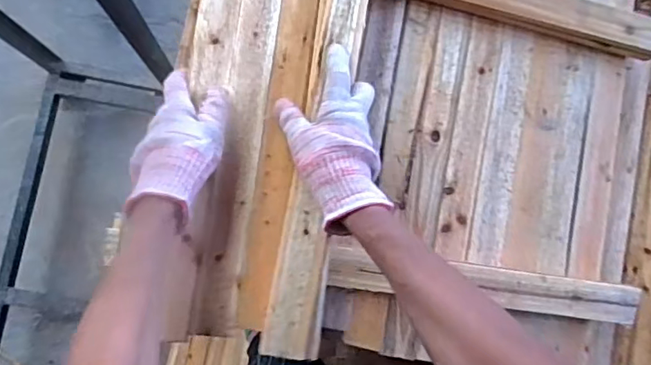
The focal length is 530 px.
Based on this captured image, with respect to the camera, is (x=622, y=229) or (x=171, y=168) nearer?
(x=171, y=168)

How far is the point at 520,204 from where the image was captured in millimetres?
666

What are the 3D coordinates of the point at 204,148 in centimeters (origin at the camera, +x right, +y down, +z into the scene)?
(-10.8, -3.1, 46.8)

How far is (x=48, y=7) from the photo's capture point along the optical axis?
1.774 meters

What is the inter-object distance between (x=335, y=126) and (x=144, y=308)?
226 millimetres

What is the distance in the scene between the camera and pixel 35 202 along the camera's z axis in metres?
1.697

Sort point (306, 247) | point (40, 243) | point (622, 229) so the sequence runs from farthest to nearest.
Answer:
point (40, 243) → point (622, 229) → point (306, 247)

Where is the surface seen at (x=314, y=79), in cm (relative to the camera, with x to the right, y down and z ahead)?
(-1.2, -10.7, 54.2)

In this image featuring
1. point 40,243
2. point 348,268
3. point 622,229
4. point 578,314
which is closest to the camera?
point 348,268

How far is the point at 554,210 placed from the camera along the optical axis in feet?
2.203

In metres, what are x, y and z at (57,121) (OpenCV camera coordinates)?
(-0.922, -0.209, 1.754)

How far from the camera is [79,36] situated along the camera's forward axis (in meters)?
1.815

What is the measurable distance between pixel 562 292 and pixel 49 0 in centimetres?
183.7

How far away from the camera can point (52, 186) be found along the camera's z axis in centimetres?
177.6

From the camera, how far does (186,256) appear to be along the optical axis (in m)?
0.507

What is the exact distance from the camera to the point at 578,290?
638 mm

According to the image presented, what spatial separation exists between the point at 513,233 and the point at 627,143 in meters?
0.239

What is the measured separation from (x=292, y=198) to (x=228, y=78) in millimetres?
138

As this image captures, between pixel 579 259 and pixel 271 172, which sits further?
pixel 579 259

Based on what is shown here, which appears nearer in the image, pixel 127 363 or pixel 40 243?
pixel 127 363

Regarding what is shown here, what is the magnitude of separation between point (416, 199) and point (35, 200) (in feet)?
4.849

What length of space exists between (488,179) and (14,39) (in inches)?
54.16

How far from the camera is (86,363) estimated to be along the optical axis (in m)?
0.367
